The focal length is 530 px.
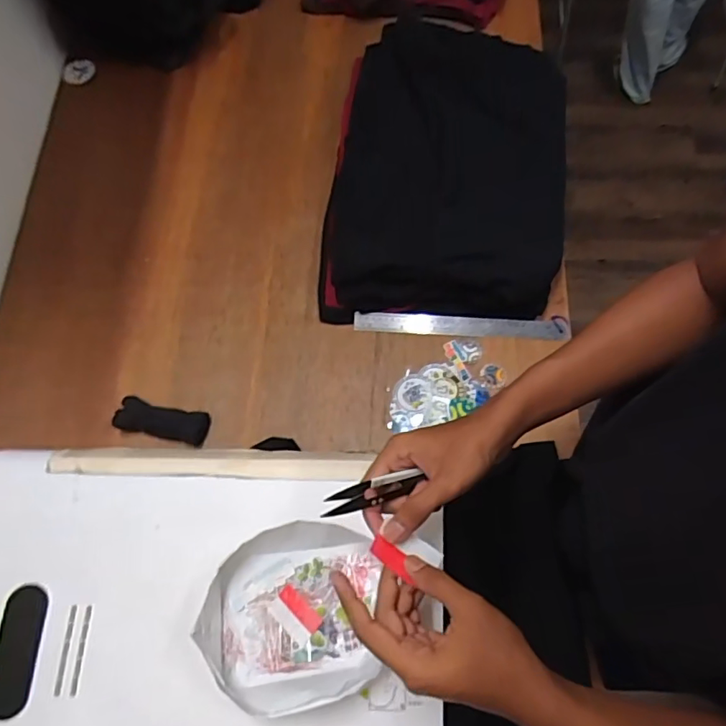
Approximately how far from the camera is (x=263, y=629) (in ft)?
1.753

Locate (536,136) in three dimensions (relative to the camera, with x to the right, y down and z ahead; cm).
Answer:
(32.8, -42.3, 99.6)

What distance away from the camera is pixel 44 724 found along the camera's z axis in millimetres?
534

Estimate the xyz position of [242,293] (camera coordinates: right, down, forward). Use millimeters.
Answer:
(-183, -106, 886)

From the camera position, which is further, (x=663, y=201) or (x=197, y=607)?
(x=663, y=201)

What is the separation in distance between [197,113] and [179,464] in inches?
27.24

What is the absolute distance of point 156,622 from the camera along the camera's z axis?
21.97 inches

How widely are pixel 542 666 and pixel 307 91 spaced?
104.0 cm

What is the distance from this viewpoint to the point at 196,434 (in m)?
0.794

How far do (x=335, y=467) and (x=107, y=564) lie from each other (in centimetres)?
25.2

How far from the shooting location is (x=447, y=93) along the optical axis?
95.9 cm

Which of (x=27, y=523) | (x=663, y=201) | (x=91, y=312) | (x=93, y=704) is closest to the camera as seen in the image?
(x=93, y=704)

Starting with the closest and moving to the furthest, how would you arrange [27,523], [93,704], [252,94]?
[93,704] < [27,523] < [252,94]

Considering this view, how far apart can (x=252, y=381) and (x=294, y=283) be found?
172 mm

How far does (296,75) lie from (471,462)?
92.5 centimetres

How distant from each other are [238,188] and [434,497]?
2.339 feet

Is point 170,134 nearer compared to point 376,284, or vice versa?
point 376,284

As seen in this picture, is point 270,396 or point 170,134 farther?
point 170,134

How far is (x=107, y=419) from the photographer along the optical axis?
0.860 meters

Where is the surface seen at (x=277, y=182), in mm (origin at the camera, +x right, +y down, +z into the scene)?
(-137, -301, 959)

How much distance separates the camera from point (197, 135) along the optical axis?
1004 mm

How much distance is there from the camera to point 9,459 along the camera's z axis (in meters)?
0.642

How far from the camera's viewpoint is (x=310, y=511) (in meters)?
0.582
